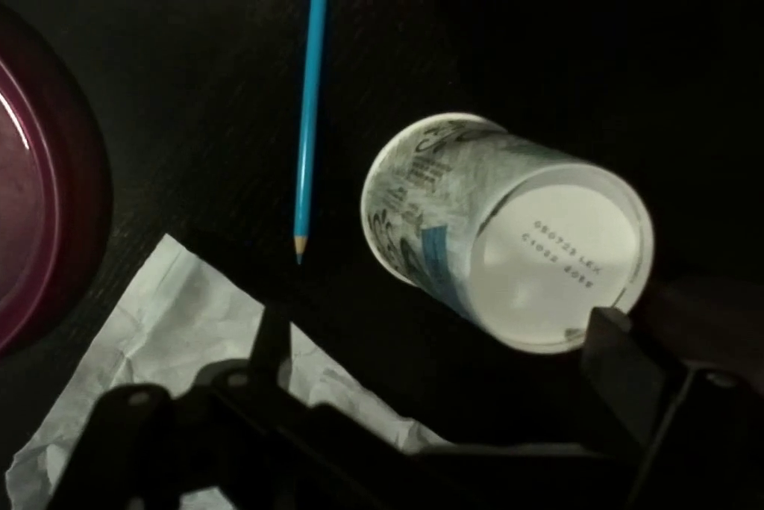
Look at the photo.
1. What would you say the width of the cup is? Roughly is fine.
60 millimetres
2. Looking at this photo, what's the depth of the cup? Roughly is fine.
167 millimetres
